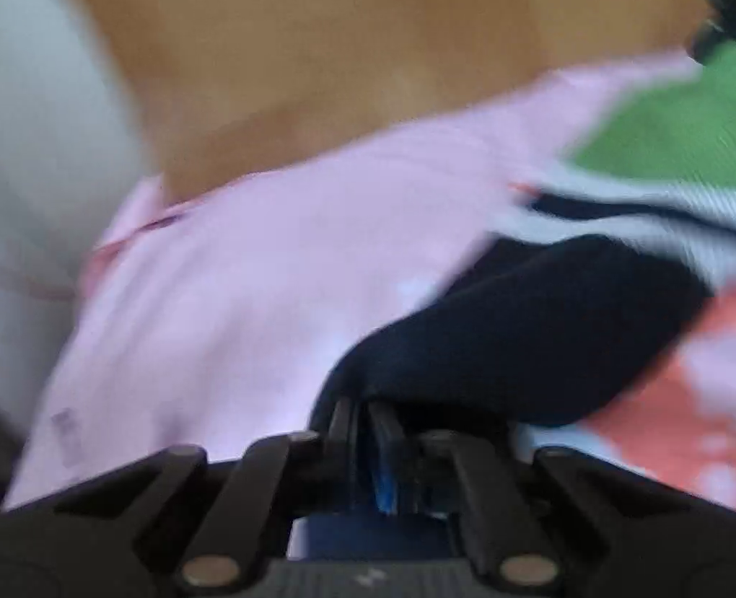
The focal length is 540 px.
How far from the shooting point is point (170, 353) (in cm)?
29.1

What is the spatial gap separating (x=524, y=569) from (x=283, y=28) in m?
0.39

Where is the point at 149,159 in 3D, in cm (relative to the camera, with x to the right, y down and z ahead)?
(-18.2, -11.6, 41.3)

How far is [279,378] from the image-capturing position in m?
0.25

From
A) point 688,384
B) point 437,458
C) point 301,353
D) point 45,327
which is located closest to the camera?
point 437,458

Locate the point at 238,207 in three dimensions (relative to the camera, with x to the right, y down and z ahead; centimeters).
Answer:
(-9.6, -6.7, 38.6)

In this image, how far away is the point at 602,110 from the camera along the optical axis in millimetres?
311

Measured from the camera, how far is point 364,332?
0.25 metres

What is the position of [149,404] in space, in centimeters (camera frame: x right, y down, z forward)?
(-11.7, 5.7, 26.8)

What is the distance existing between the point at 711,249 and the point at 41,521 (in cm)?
24.9

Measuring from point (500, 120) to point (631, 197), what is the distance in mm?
140

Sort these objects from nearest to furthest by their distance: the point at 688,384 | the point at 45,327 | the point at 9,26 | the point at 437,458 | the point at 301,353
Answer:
the point at 437,458 < the point at 688,384 < the point at 301,353 < the point at 9,26 < the point at 45,327

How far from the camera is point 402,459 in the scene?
0.10m

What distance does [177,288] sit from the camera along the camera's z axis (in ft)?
1.10

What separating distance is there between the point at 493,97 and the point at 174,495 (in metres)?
0.40

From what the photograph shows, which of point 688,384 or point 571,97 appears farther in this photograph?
point 571,97

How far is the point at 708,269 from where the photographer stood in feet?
0.65

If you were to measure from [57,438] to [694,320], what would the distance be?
0.34m

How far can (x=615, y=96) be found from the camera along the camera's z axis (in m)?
0.32

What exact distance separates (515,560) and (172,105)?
1.358 feet

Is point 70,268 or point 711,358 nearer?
point 711,358

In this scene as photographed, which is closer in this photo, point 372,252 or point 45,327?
point 372,252

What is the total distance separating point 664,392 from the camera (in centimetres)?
17.7
